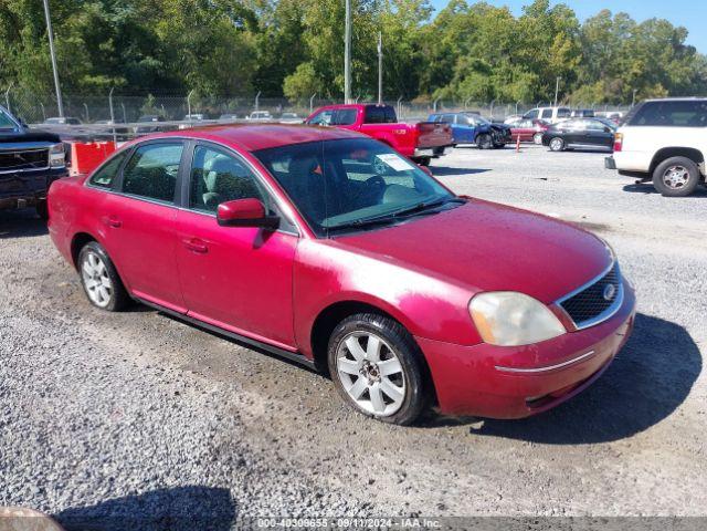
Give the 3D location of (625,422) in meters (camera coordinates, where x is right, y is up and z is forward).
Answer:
(1.55, -0.89, 3.43)

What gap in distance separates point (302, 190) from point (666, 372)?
2.70m

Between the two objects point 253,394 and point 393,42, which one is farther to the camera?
point 393,42

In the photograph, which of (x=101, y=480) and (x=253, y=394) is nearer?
(x=101, y=480)

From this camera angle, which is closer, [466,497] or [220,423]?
[466,497]

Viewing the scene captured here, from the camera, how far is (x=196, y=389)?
12.8ft

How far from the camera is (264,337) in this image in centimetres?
389

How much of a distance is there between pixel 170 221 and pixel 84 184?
1.46m

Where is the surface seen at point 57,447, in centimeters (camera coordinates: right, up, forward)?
(-161, -99, 328)

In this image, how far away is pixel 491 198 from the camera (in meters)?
11.0

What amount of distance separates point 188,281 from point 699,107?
33.8 feet

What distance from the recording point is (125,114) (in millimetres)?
33156

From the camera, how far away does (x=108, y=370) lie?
4191mm

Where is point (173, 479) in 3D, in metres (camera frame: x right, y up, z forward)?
(-0.90, -1.07, 3.00)

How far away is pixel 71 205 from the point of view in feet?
17.2

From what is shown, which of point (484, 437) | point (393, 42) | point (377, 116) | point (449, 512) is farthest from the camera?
point (393, 42)

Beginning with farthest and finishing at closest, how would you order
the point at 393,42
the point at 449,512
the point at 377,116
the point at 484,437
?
1. the point at 393,42
2. the point at 377,116
3. the point at 484,437
4. the point at 449,512

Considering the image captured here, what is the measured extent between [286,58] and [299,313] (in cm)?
6074

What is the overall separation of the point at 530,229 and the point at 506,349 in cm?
116

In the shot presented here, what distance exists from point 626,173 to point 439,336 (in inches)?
395

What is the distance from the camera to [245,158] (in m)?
3.93

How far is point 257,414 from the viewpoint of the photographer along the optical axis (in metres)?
3.60

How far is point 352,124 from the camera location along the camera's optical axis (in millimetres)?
15062
